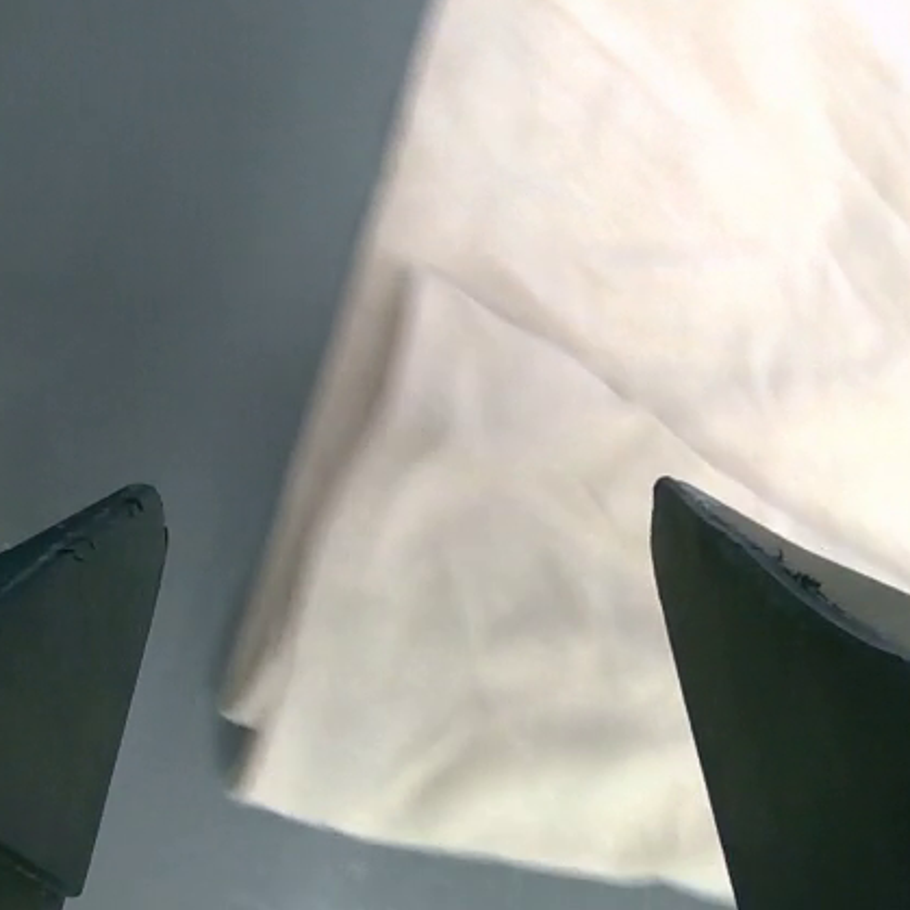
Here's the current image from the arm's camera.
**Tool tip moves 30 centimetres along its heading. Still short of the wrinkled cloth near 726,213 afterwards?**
Nope

